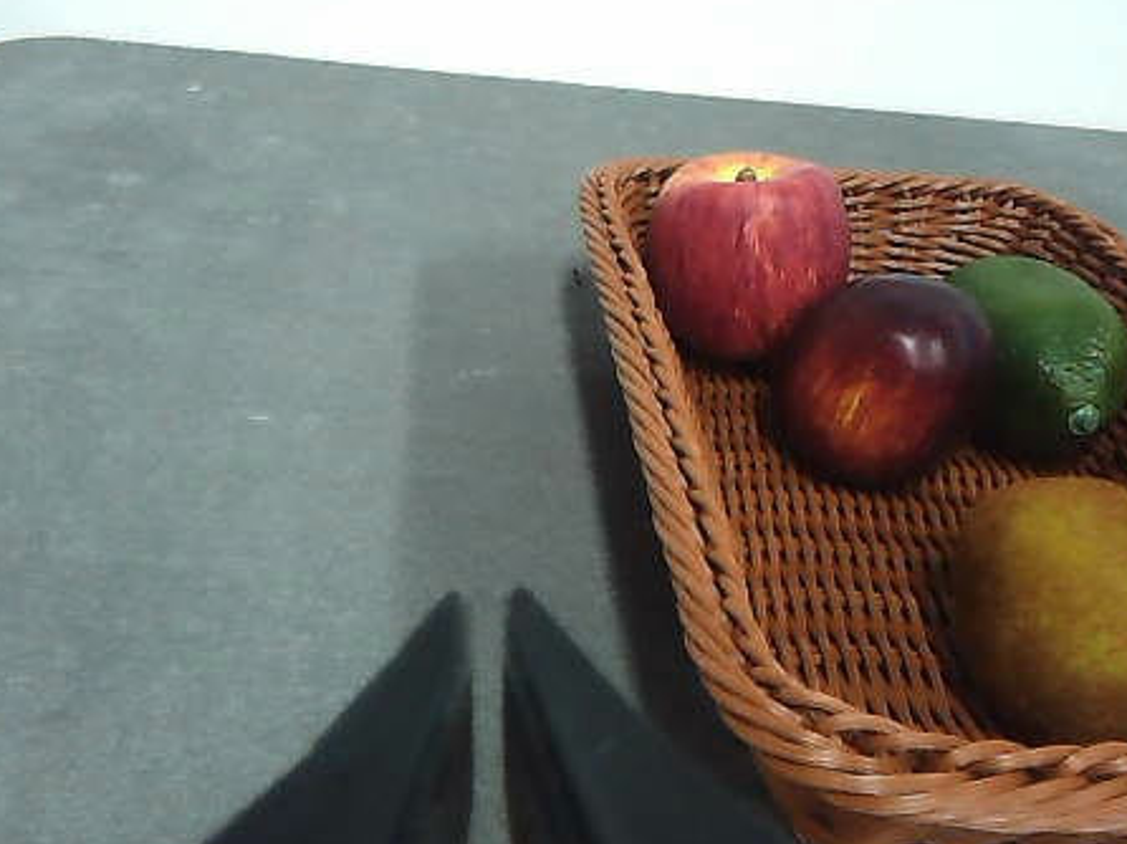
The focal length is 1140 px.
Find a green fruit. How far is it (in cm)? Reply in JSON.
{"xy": [1062, 347], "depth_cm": 35.1}
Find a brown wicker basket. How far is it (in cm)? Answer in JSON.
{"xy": [804, 577], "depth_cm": 31.6}
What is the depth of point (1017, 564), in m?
0.27
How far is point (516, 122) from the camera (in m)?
0.66
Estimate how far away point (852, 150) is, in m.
0.67
